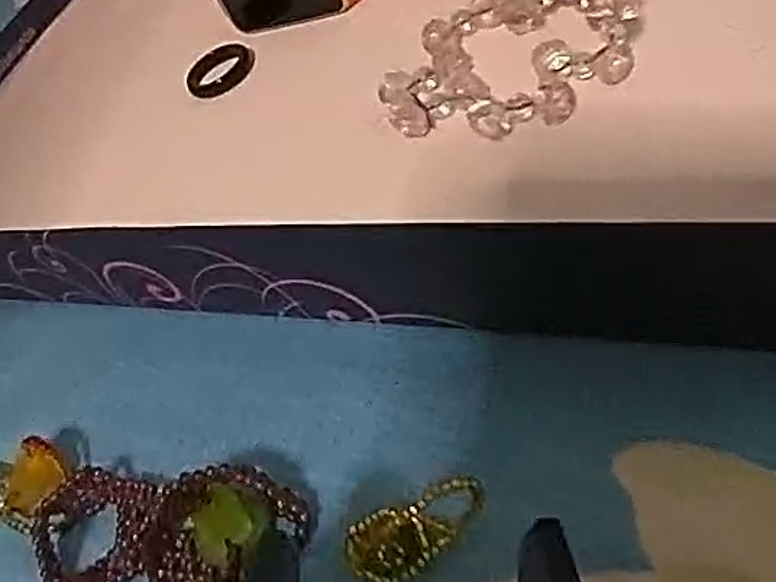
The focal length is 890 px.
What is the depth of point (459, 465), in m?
0.153
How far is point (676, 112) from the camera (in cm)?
18.3
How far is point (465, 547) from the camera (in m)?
0.143
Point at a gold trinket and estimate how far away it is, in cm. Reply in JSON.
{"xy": [410, 532], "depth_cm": 14.8}
